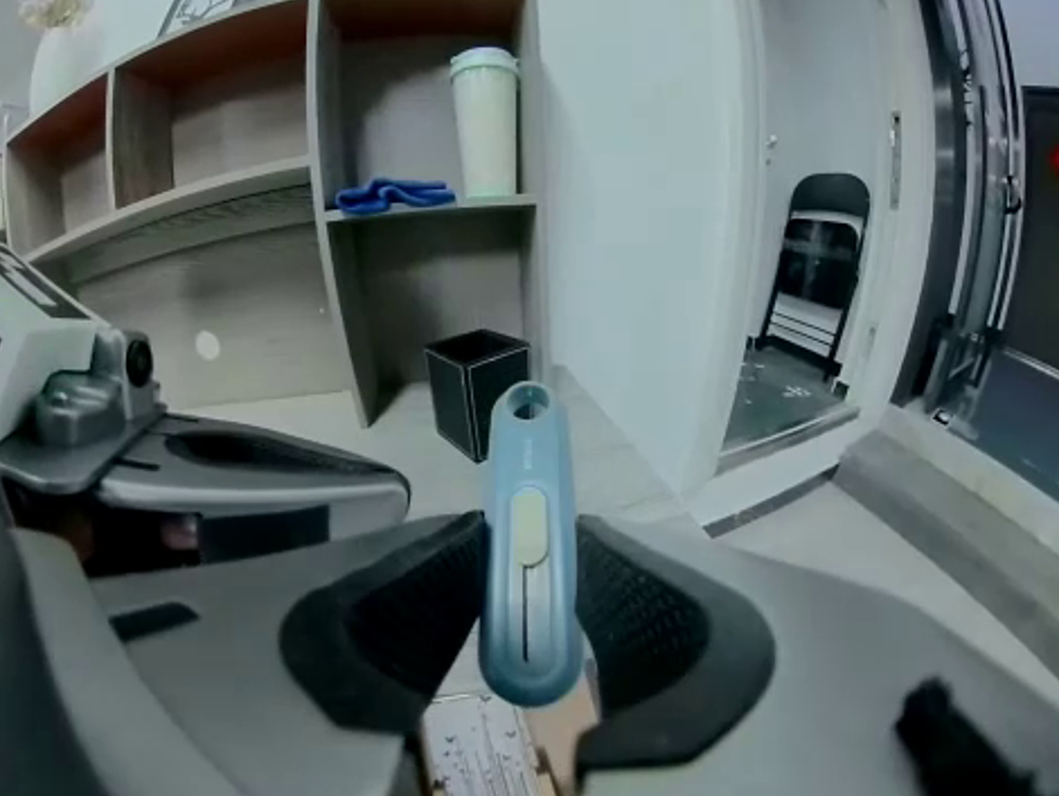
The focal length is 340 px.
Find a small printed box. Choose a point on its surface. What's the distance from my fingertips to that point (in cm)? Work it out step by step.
Where the fingertips would meet: at (510, 511), depth ≈ 10.7 cm
Small printed box: at (469, 370), depth ≈ 31.9 cm
Ahead = object depth - fingertip depth = 31.9 - 10.7 = 21.2 cm
Right of the fingertips ≈ -5.2 cm
Down from the fingertips ≈ -3.5 cm
Straight-line distance = sqrt(ahead^2 + right^2 + down^2) = sqrt(21.2^2 + (-5.2)^2 + (-3.5)^2) = 22.1 cm
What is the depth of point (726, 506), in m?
0.935
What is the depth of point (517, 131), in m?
0.399
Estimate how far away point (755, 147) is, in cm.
52.9
